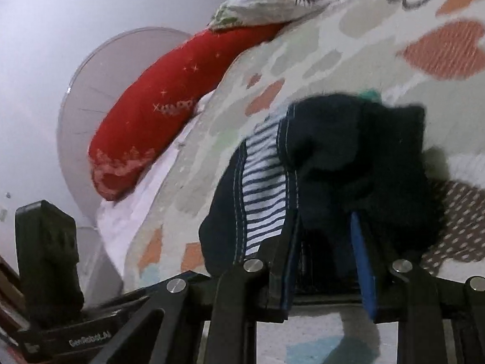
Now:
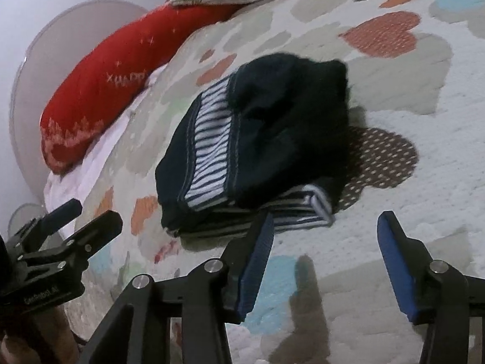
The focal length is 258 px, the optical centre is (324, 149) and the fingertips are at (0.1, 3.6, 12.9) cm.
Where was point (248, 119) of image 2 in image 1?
[307, 182]
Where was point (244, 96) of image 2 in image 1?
[299, 152]
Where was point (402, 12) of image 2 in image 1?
[463, 20]
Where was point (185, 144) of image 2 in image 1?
[233, 201]
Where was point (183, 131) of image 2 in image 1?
[230, 183]
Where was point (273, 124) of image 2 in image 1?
[339, 188]
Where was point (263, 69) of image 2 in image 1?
[319, 116]
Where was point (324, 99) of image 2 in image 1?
[399, 156]
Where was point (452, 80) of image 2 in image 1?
out of view
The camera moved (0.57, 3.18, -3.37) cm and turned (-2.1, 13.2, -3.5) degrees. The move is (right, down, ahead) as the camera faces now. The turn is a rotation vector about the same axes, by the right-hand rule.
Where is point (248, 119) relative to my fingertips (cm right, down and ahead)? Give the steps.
Match in image 1: (307, 182)
Lens distortion: small
With the camera's turn undone = (307, 182) rotated by (2.1, -13.2, 3.5) degrees = (244, 171)
Shift in y = 171 - 119 = 52 px
Pixels from centre = 171 - 149 = 22 px
Depth = (focal length * move down - pixels from centre * move ahead) / shift = (258 * 3.18 - 22 * (-3.37)) / 52 = (820.44 - (-74.14)) / 52 = 894.58 / 52 = 17.2 cm
Right of the camera ~ -5.2 cm
Down from the camera ~ -2.1 cm
Offset = (right, down, depth) - fingertips = (-5.2, -2.1, 17.2) - (0.1, 3.6, 12.9) = (-5.3, -5.7, 4.3) cm
Between the fingers? no
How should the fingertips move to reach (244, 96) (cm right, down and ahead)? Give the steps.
Match in image 1: (299, 152)
Lens distortion: too large to triangulate
Depth ~ 17.8 cm
Right of the camera ~ -5.8 cm
Down from the camera ~ -3.8 cm
Offset = (right, down, depth) - fingertips = (-5.8, -3.8, 17.8) - (0.1, 3.6, 12.9) = (-5.9, -7.4, 4.9) cm
Between the fingers? no
